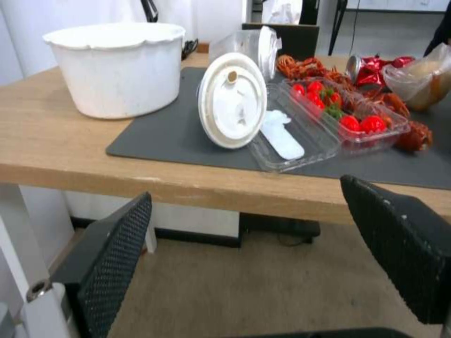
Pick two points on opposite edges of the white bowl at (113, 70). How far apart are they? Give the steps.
Physical size ~ 18.4 cm
Opposite edges: (63, 75), (180, 65)
Apparent size = sqrt((180 - 63)**2 + (75 - 65)**2) = 117 px
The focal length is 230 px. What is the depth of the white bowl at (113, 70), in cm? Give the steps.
Distance = focal length * physical size / apparent size = 230 * 18.4 / 117 = 36.2 cm
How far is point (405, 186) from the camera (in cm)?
25.3
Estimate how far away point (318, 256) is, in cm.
113.6
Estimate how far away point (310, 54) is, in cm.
69.8
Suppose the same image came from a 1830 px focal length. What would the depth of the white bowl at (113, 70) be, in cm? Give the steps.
Distance = focal length * physical size / apparent size = 1830 * 18.4 / 117 = 287.8 cm
